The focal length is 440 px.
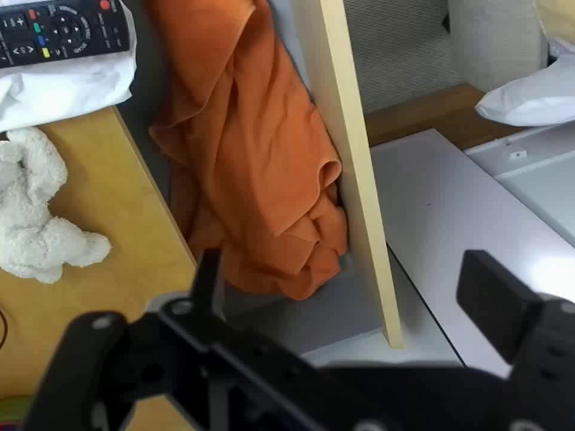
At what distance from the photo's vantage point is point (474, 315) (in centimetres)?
15.3

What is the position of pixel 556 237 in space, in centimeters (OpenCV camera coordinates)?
(52.7, 4.3, 90.5)

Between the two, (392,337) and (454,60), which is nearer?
(392,337)

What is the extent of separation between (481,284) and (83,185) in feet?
1.467

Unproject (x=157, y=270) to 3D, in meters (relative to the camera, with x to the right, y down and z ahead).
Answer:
(-0.170, 0.073, 0.565)

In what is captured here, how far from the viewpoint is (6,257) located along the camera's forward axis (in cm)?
43.0

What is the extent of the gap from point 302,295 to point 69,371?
733 millimetres

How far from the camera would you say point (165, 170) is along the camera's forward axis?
2.452 feet

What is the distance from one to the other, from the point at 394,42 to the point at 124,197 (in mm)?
977

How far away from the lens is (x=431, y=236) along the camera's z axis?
3.239ft

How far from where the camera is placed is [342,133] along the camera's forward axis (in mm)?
612

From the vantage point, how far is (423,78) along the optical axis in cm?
129.6

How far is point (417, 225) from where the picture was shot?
3.349 ft

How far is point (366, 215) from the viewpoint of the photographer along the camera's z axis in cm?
65.2

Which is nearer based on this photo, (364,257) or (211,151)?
(211,151)

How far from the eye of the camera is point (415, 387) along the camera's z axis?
91 mm

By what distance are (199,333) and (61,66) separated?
401 millimetres

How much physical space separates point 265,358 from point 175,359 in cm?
3.5

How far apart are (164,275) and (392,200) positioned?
69.8 cm

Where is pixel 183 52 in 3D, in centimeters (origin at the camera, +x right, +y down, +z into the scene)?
(-14.5, -22.7, 60.3)

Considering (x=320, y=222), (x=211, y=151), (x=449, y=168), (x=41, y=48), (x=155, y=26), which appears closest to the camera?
(x=41, y=48)

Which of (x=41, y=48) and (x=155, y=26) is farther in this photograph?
(x=155, y=26)

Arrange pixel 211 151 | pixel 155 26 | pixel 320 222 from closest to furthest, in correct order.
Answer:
pixel 155 26
pixel 211 151
pixel 320 222
